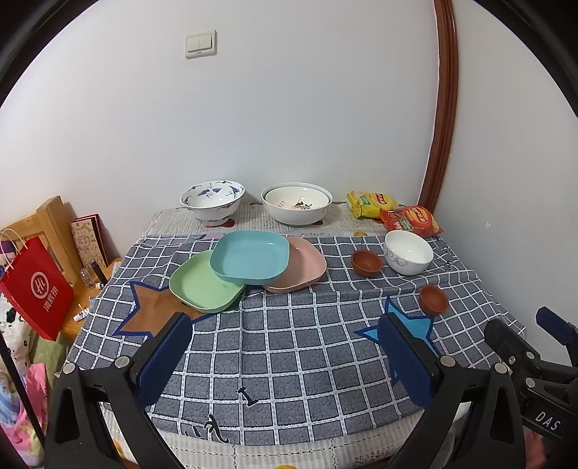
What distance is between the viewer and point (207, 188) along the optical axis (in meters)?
0.634

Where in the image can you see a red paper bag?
(34, 289)

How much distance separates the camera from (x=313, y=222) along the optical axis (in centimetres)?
57.4

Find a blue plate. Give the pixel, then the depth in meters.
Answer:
[250, 257], 0.436 meters

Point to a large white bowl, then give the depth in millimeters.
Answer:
[296, 202], 675 millimeters

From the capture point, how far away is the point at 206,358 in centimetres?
29.0

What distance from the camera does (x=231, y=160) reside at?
62.2cm

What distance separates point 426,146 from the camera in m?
0.642

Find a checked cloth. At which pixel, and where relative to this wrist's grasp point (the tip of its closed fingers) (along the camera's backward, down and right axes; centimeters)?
(289, 346), offset (-18.8, 11.2, 0.7)

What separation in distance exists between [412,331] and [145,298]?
0.493 m

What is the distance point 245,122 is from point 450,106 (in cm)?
71.7

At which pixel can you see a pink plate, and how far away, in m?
[302, 267], 0.457 m

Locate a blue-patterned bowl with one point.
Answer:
[212, 200]

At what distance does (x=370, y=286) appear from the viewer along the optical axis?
0.414m

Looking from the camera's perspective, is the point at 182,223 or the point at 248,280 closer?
the point at 248,280

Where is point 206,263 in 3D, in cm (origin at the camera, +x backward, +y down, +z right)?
(-44.7, 2.7, -16.6)

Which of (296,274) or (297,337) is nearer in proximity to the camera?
(297,337)

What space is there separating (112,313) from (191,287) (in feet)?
0.572

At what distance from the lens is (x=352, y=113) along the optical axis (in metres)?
0.570

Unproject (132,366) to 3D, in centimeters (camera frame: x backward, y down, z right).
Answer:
(-6.0, 4.3, -5.6)

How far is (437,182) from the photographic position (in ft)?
2.220

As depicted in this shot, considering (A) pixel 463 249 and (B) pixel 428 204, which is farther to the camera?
(B) pixel 428 204

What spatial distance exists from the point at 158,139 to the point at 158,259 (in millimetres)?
386
